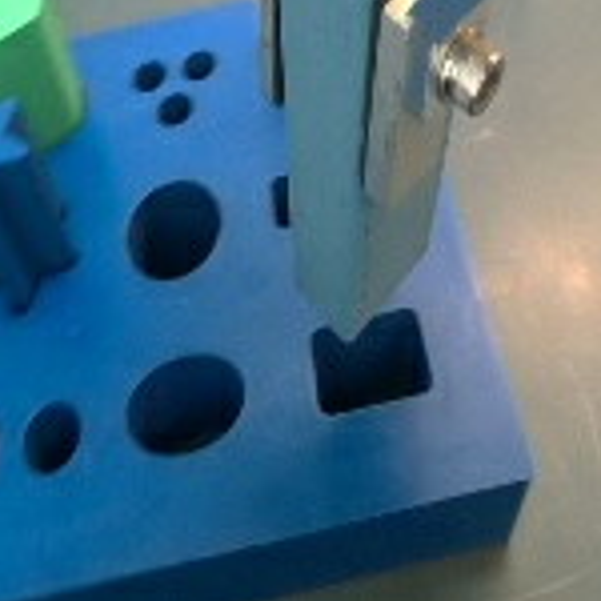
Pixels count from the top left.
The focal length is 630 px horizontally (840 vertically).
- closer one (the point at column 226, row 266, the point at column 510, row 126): the point at column 226, row 266
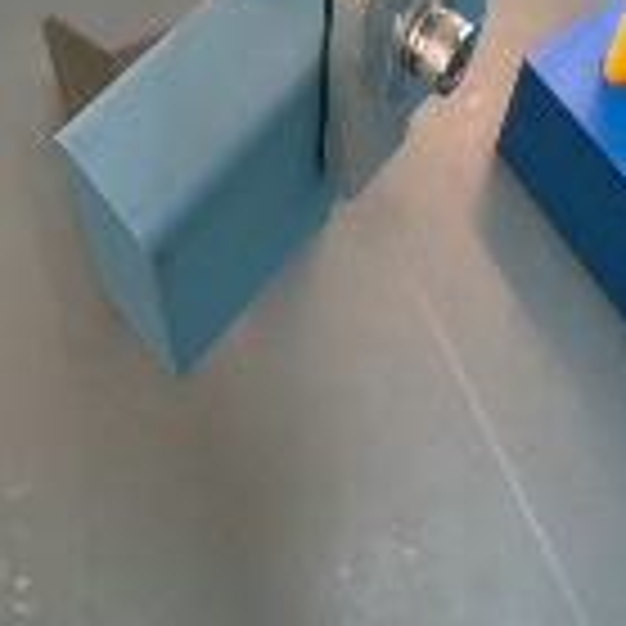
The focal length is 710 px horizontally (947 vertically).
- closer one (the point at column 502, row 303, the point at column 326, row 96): the point at column 326, row 96
